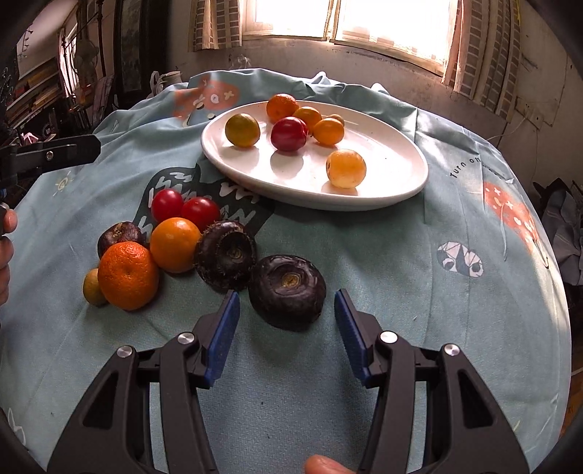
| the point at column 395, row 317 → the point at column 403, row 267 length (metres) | 0.042 |
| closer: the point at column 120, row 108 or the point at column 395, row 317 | point at column 395, row 317 |
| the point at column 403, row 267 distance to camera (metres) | 0.152 |
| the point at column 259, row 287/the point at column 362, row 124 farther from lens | point at column 362, row 124 |
